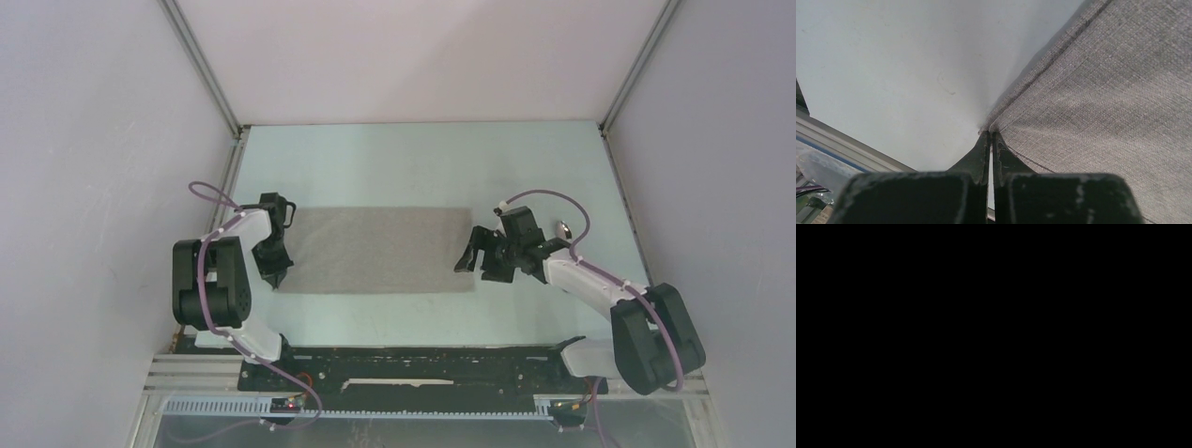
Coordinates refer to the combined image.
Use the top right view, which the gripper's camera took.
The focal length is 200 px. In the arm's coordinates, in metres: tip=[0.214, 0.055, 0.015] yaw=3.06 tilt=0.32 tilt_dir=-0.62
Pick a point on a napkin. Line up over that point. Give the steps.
Napkin: at (1100, 117)
Where the gripper would land: (994, 131)
Offset right in the picture ≈ 0.065 m
Offset up in the picture ≈ 0.032 m
Picture right, in the arm's axes = (cos(yaw), sin(yaw)) = (cos(3.06), sin(3.06)) = (-0.997, 0.082)
Picture up, in the arm's axes = (-sin(yaw), cos(yaw)) = (-0.082, -0.997)
Move = offset right × picture right + offset up × picture up = 0.065 × (-0.997, 0.082) + 0.032 × (-0.082, -0.997) = (-0.067, -0.027) m
Goal = tip + move = (0.214, 0.055) + (-0.067, -0.027) = (0.147, 0.028) m
Length of the move = √((-0.067)² + (-0.027)²) = 0.072 m
Lined up before moving (within 0.02 m)? 0.072 ≥ 0.02, so no
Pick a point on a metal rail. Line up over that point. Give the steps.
Metal rail: at (843, 140)
Where the gripper would land: (994, 131)
Offset right in the picture ≈ -0.199 m
Offset up in the picture ≈ -0.078 m
Picture right, in the arm's axes = (cos(yaw), sin(yaw)) = (cos(3.06), sin(3.06)) = (-0.997, 0.082)
Picture up, in the arm's axes = (-sin(yaw), cos(yaw)) = (-0.082, -0.997)
Move = offset right × picture right + offset up × picture up = -0.199 × (-0.997, 0.082) + (-0.078) × (-0.082, -0.997) = (0.205, 0.061) m
Goal = tip + move = (0.214, 0.055) + (0.205, 0.061) = (0.419, 0.116) m
Length of the move = √(0.205² + 0.061²) = 0.214 m
Lined up before moving (within 0.02 m)? 0.214 ≥ 0.02, so no
